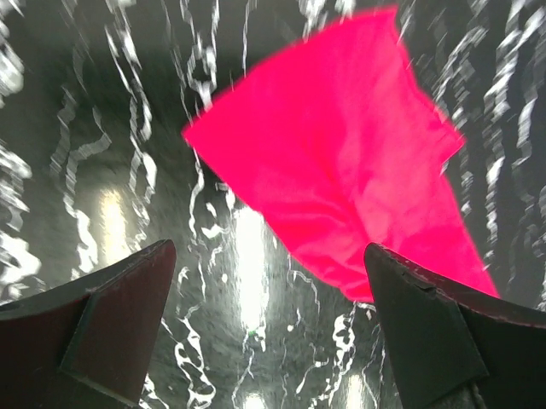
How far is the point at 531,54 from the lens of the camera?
360mm

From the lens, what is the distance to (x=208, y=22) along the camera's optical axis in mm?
278

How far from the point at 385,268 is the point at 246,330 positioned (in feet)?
0.793

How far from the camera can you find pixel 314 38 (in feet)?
0.967

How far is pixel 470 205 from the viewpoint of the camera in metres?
0.374

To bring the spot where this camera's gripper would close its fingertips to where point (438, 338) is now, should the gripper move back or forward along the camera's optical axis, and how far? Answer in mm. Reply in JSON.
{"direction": "back", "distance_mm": 64}

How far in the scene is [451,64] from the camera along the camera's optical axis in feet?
1.111

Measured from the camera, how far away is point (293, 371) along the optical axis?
35.5 cm

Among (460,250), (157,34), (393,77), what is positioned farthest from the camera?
(460,250)

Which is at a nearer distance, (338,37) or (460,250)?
(338,37)

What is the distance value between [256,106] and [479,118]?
0.821 feet

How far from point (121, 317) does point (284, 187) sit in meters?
0.208

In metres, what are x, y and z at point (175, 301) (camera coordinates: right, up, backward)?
(-0.093, -0.088, -0.311)

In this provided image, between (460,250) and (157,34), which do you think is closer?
(157,34)

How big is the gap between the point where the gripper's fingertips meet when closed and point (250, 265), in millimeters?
179

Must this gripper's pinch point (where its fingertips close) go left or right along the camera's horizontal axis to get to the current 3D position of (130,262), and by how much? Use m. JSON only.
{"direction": "left", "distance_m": 0.046}

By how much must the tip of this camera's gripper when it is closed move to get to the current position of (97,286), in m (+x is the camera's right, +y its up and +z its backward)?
(-0.046, -0.002, 0.060)

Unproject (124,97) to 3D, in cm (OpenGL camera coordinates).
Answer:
(-12.4, 9.1, -27.2)

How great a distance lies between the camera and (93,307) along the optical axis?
0.266 ft

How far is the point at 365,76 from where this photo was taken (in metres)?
0.293

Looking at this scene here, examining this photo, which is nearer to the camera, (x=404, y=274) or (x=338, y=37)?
(x=404, y=274)

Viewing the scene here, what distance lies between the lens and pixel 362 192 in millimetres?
305

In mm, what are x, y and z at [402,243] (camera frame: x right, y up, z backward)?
(125, -35, -324)

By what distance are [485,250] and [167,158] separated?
0.370m

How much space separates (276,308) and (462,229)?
0.214 meters

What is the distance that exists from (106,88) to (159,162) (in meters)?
0.071

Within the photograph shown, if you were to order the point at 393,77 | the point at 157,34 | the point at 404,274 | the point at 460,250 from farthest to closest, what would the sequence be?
the point at 460,250 > the point at 393,77 > the point at 157,34 > the point at 404,274
